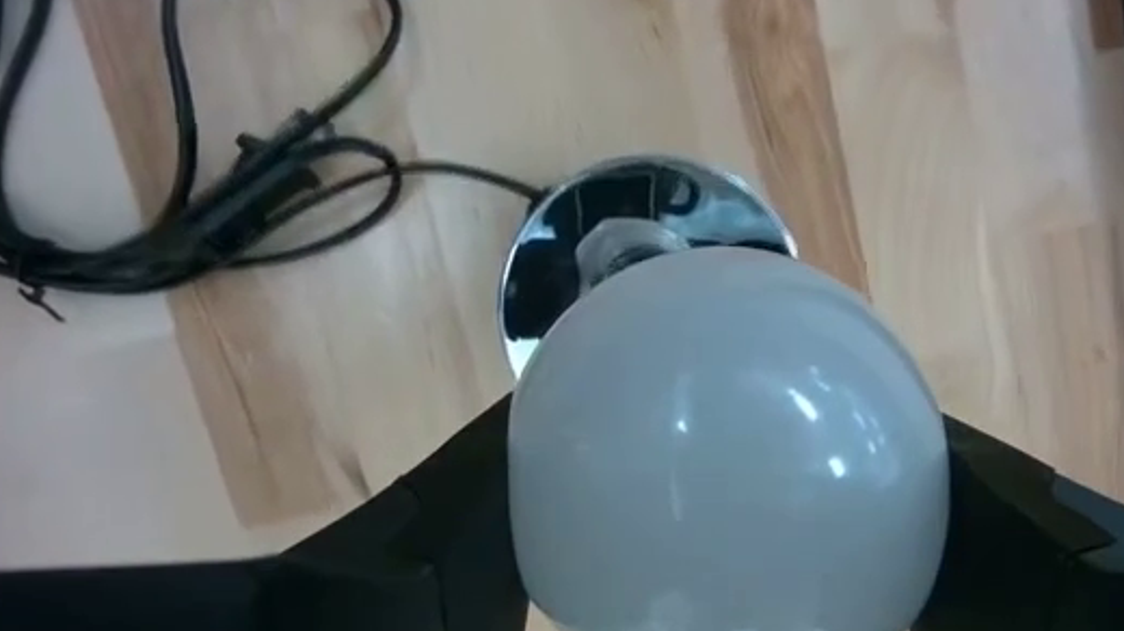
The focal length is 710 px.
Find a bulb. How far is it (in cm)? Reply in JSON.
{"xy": [729, 444], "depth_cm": 7.6}
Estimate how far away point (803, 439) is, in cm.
7.6
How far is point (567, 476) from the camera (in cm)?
7.8
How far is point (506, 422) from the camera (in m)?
0.090
